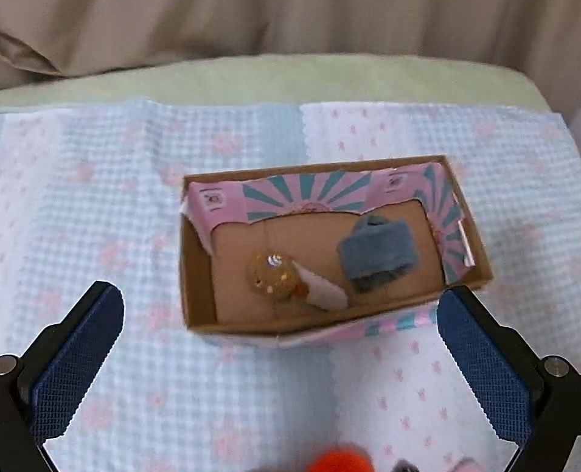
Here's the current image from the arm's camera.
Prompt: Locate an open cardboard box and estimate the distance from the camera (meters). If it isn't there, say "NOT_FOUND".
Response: column 197, row 289, 0.366 m

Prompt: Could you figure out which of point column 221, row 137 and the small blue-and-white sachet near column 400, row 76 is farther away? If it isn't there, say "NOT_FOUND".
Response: NOT_FOUND

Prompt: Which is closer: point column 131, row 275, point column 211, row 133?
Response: point column 131, row 275

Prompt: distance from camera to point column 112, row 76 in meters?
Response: 0.579 m

